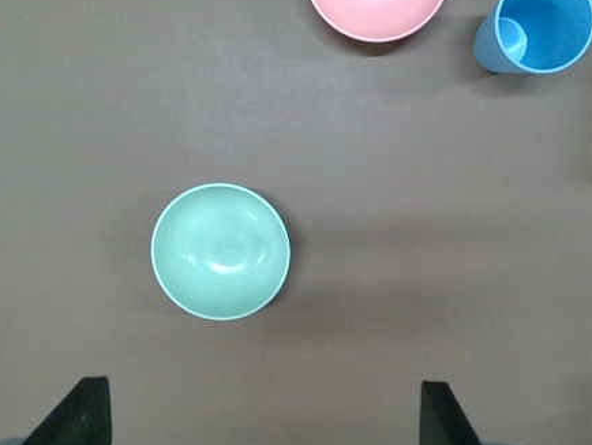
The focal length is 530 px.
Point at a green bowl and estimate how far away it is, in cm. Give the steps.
Location: (221, 242)
Edge pixels: (152, 251), (289, 251)
Size in the image = 289 - 152 = 137 px
Real size ≈ 13.7 cm
Distance from the camera = focal length · real size / size in the image = 530 · 13.7 / 137 = 53.0 cm
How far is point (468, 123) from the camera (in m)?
0.551
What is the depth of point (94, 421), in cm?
14.0
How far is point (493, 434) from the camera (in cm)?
58.9
